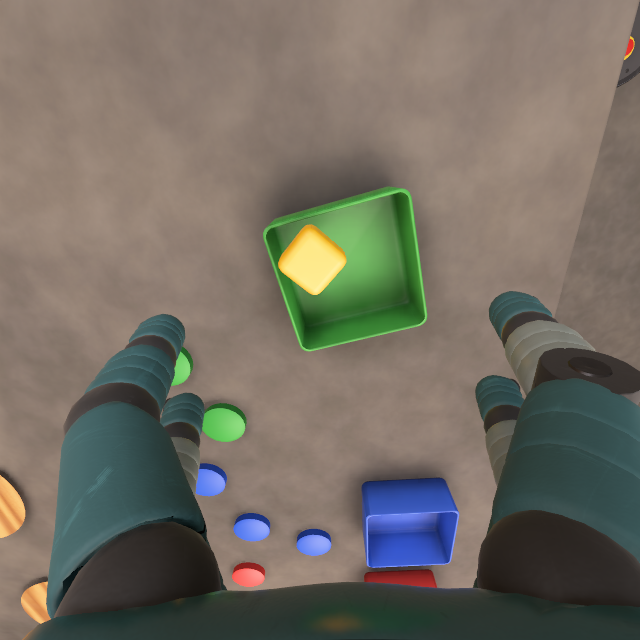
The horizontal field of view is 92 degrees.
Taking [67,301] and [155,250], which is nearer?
[155,250]

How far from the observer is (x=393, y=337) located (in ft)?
1.23

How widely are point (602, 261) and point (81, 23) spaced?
1598 mm

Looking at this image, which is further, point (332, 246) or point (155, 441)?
point (332, 246)

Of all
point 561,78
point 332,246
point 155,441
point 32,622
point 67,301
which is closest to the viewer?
point 155,441

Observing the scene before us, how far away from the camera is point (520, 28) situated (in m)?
0.25

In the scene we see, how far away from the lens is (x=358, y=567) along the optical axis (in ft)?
1.90

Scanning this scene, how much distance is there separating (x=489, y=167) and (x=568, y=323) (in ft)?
4.46

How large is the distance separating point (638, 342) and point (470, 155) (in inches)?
65.21

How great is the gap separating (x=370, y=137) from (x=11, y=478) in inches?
27.21

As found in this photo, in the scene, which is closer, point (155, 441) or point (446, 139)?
point (155, 441)

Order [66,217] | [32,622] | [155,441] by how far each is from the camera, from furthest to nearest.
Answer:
[32,622] > [66,217] > [155,441]

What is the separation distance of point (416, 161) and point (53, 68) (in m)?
0.33

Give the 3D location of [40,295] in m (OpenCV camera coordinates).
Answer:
(-0.316, -0.028, 0.350)

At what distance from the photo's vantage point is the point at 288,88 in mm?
269

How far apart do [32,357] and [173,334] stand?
0.41 meters

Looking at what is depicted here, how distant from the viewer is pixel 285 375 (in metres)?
0.40

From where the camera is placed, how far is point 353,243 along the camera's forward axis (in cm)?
32.3

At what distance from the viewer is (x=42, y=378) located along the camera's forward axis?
1.305 ft

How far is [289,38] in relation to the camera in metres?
0.26

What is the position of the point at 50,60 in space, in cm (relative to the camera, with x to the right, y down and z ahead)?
(-22.7, -21.9, 26.1)

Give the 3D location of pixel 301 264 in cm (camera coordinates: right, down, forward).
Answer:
(-1.5, -4.5, 24.9)

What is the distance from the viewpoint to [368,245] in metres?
0.32
